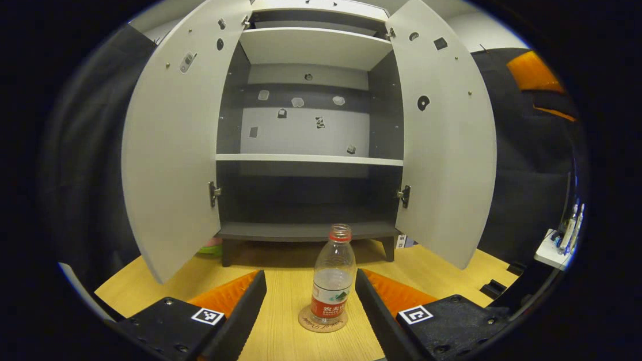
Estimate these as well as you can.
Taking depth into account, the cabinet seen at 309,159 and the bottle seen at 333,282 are 27.4 cm apart.
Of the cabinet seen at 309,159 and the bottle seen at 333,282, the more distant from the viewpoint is the cabinet.
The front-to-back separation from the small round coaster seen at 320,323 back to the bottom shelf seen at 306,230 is 20.0 cm.
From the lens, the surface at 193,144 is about 25.3 cm away.
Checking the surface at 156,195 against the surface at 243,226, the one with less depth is the surface at 156,195.
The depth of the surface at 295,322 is 23.6 cm.
